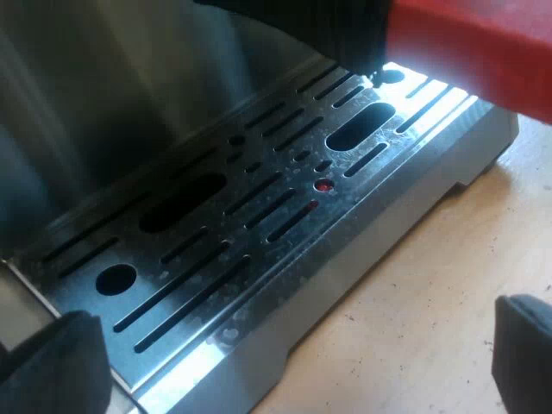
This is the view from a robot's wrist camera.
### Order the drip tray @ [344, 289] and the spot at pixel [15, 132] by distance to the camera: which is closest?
spot at pixel [15, 132]

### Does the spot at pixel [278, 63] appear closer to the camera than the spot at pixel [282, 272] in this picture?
no

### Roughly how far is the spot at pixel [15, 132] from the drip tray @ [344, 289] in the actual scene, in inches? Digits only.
6.9

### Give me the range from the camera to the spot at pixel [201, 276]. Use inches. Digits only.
9.8

